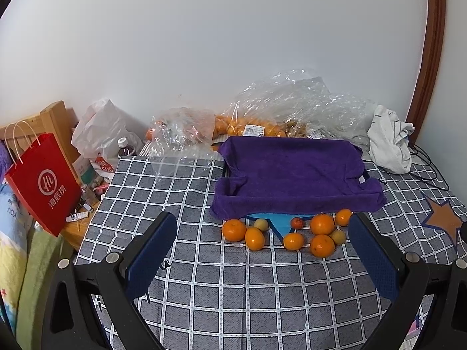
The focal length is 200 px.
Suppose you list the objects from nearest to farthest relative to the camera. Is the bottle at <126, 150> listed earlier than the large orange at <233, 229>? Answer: no
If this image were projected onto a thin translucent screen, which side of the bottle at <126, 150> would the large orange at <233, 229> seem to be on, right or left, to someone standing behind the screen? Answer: left
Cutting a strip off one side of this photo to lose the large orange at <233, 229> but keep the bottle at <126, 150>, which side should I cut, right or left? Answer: right
